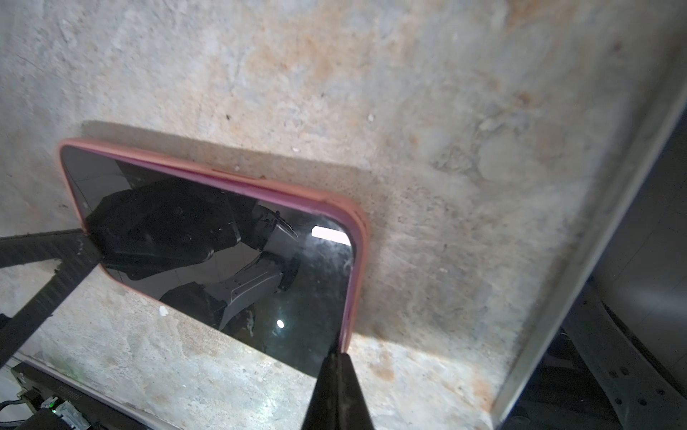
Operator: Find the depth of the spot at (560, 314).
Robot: about 7.0 cm
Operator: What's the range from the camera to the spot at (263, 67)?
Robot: about 8.0 cm
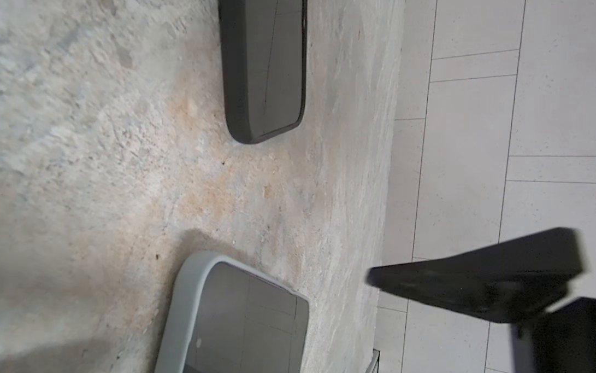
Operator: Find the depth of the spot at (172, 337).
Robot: about 11.2 cm
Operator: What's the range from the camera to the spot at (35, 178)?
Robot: about 6.9 cm
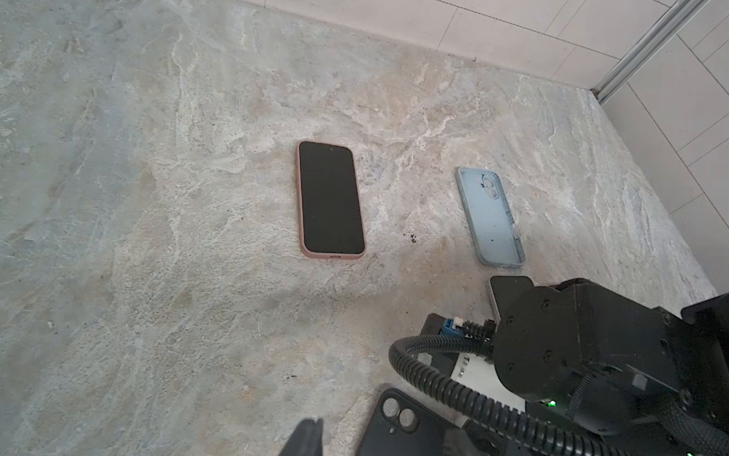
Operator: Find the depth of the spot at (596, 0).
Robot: about 71.5 cm
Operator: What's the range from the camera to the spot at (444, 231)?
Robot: about 50.6 cm
